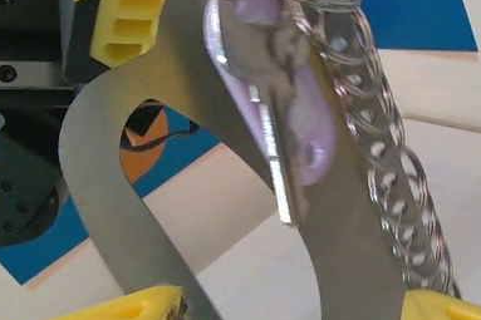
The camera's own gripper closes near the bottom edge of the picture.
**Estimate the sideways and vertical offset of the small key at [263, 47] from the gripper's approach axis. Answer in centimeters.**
The gripper should go 0.7 cm left and 4.3 cm up.

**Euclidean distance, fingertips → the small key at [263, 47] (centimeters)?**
Looks like 5.2 cm.

